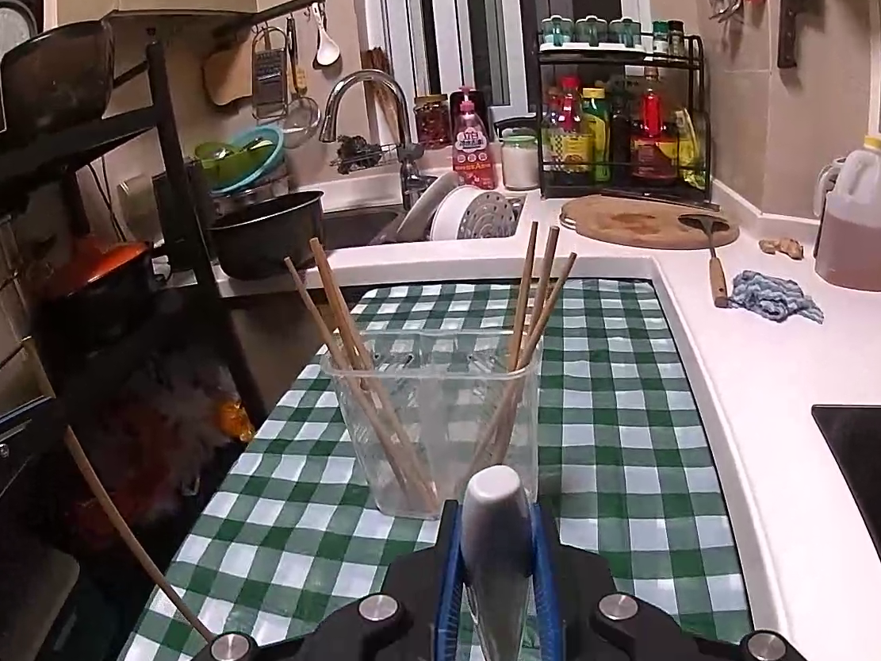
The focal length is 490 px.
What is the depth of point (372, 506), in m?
0.42
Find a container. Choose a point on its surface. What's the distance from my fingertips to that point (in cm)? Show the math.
Where the fingertips would meet: at (500, 531), depth ≈ 12.9 cm
Container: at (446, 381), depth ≈ 31.4 cm
Forward = object depth − fingertip depth = 31.4 − 12.9 = 18.5 cm
Right of the fingertips ≈ -3.3 cm
Down from the fingertips ≈ -4.7 cm
Straight-line distance = √(forward² + right² + down²) = √(18.5² + (-3.3)² + (-4.7)²) = 19.4 cm
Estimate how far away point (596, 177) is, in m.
1.05
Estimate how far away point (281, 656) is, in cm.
7.0
